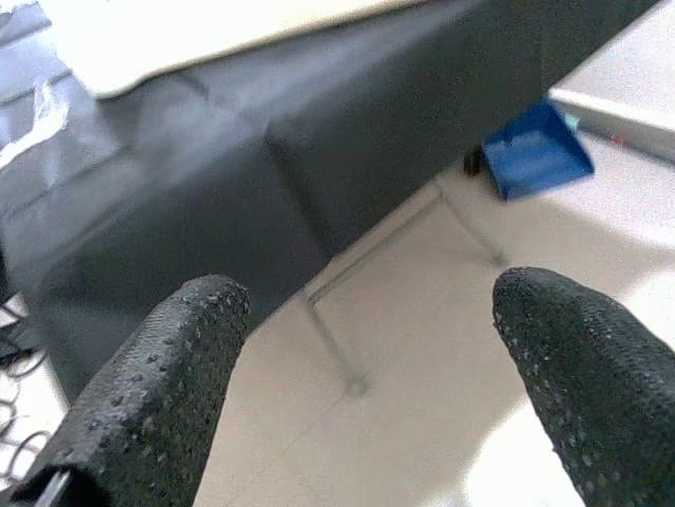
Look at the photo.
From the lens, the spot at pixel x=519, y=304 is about 3.5 inches away.
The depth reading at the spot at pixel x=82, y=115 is 14.2 inches.
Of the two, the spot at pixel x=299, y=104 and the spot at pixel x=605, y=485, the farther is the spot at pixel x=299, y=104.
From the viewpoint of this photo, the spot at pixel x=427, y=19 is 13.4 inches away.
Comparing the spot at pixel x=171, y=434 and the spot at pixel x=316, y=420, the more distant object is the spot at pixel x=316, y=420.
